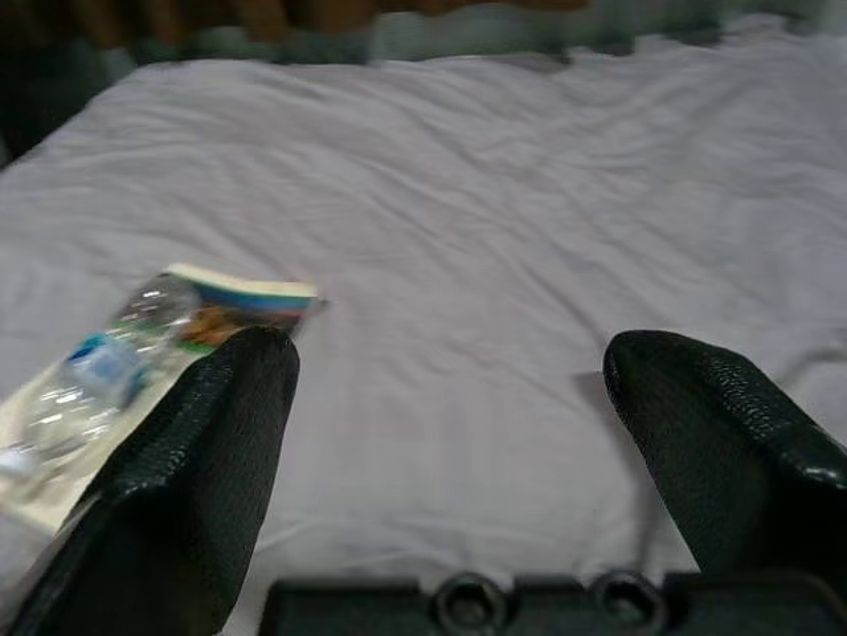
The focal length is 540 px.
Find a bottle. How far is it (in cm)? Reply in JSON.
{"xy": [103, 374], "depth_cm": 41.1}
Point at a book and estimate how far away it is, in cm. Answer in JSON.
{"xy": [233, 304], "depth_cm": 52.2}
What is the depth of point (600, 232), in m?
0.567
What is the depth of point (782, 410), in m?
0.066
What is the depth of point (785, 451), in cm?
6.0
